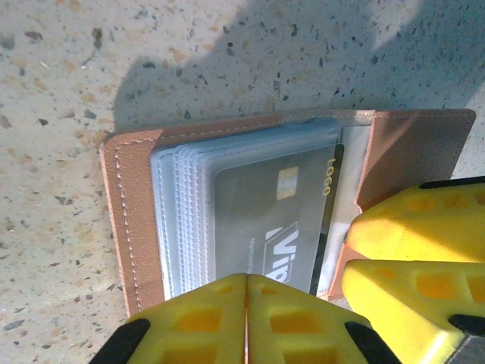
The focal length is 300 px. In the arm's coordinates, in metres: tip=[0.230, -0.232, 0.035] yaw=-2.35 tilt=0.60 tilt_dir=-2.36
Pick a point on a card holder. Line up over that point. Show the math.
Card holder: pixel (395, 130)
Spot straight below the gripper: (230, 271)
Error right in the picture: about 0.081 m
Error up in the picture: about 0.036 m
Picture right, in the arm's axes = (cos(yaw), sin(yaw)) = (cos(-2.35), sin(-2.35)) = (-0.703, -0.711)
Picture up, in the arm's axes = (-sin(yaw), cos(yaw)) = (0.711, -0.703)
Move = error right * picture right + error up * picture up = 0.081 * (-0.703, -0.711) + 0.036 * (0.711, -0.703) = (-0.031, -0.083) m
Target = tip + move = (0.230, -0.232) + (-0.031, -0.083) = (0.199, -0.315) m
Length of the move = sqrt((-0.031)^2 + (-0.083)^2) = 0.089 m
Already lined up (within 0.02 m)? 0.089 >= 0.02, so no
